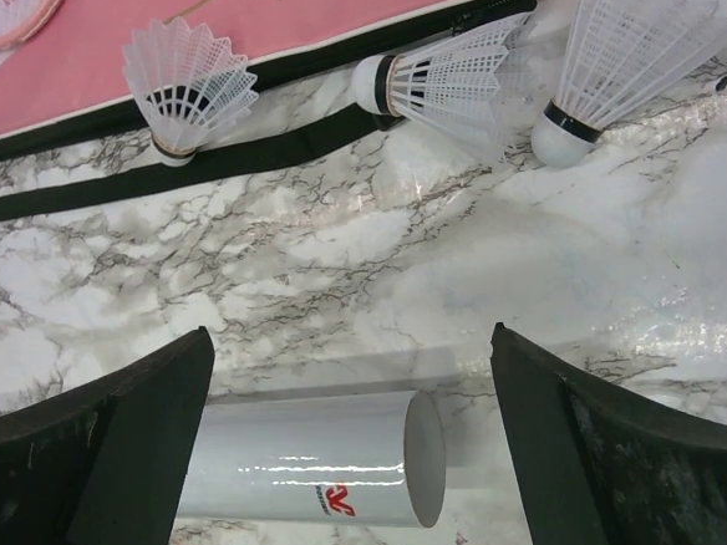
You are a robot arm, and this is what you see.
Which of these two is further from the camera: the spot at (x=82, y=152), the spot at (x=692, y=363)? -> spot at (x=82, y=152)
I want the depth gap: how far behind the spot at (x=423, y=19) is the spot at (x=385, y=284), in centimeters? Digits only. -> 4.7
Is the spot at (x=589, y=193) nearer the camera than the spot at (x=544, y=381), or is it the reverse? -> spot at (x=544, y=381)
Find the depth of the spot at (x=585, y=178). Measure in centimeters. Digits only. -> 22.7
